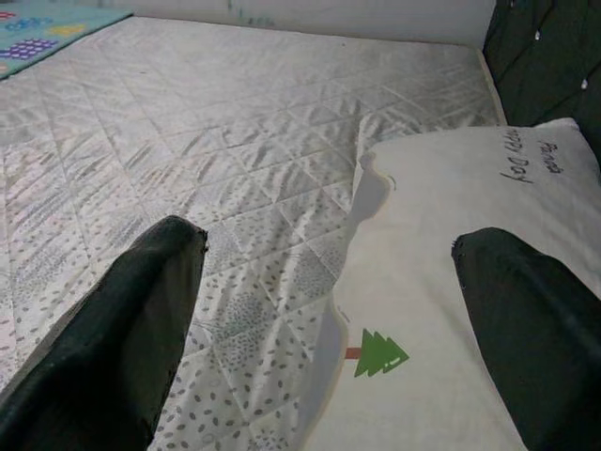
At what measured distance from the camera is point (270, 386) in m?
0.430

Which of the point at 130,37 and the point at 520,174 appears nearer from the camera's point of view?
the point at 520,174

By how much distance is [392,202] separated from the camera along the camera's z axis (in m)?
0.447

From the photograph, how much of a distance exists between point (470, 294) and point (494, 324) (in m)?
0.013

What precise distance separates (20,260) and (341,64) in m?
0.901

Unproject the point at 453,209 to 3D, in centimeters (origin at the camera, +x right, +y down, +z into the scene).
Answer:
(16.0, -1.2, 40.0)

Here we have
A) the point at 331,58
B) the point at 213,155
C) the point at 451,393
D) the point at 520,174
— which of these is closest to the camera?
the point at 451,393

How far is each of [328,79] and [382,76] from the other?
0.483ft

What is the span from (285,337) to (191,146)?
469mm

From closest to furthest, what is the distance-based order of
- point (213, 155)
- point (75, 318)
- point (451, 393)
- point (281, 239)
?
point (75, 318) → point (451, 393) → point (281, 239) → point (213, 155)

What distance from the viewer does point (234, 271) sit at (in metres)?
0.547

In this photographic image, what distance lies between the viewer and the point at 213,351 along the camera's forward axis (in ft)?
1.499

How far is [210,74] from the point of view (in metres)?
1.034

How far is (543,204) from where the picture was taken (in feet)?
1.264

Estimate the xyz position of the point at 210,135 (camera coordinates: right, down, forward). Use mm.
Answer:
(-185, -177, 807)

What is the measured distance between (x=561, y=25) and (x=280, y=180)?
0.564 m

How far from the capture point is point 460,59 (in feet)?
3.634

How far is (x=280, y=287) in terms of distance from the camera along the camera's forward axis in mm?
531

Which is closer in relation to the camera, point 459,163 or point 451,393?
point 451,393

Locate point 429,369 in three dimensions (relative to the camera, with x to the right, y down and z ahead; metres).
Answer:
(0.098, 0.113, 0.290)

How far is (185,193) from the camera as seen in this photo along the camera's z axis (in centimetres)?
67.0

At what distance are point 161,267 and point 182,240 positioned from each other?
14 mm

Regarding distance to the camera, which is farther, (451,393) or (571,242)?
(571,242)
